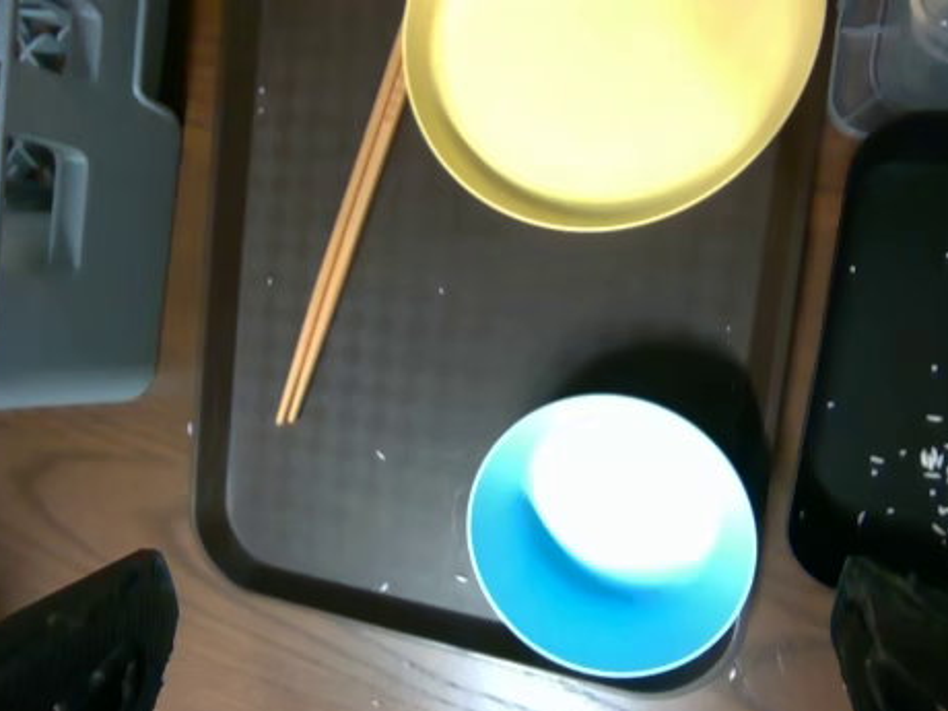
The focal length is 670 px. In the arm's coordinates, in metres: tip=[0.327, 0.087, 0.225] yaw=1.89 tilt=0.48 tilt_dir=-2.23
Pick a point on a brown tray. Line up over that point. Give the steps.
Brown tray: pixel (503, 316)
Spot straight below the gripper: (629, 428)
Offset right in the image ≈ -0.064 m
Offset up in the image ≈ 0.053 m
Image right, in the arm's axes = (cos(yaw), sin(yaw)) = (cos(1.89), sin(1.89)) = (-0.314, 0.949)
Image up, in the arm's axes = (-sin(yaw), cos(yaw)) = (-0.949, -0.314)
Move = offset right × image right + offset up × image up = -0.064 × (-0.314, 0.949) + 0.053 × (-0.949, -0.314) = (-0.030, -0.077) m
Target = tip + move = (0.327, 0.087) + (-0.030, -0.077) = (0.297, 0.010) m
Distance to move = √((-0.030)² + (-0.077)²) = 0.083 m
Lined up before moving (within 0.02 m)? 0.083 ≥ 0.02, so no
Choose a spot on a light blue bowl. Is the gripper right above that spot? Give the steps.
Light blue bowl: pixel (613, 629)
Spot straight below the gripper: (629, 428)
Offset right in the image ≈ -0.005 m
Offset up in the image ≈ -0.090 m
Image right, in the arm's axes = (cos(yaw), sin(yaw)) = (cos(1.89), sin(1.89)) = (-0.314, 0.949)
Image up, in the arm's axes = (-sin(yaw), cos(yaw)) = (-0.949, -0.314)
Move = offset right × image right + offset up × image up = -0.005 × (-0.314, 0.949) + (-0.090) × (-0.949, -0.314) = (0.087, 0.024) m
Target = tip + move = (0.327, 0.087) + (0.087, 0.024) = (0.414, 0.111) m
Distance to move = √(0.087² + 0.024²) = 0.090 m
Lined up (within 0.02 m)? 0.090 ≥ 0.02, so no
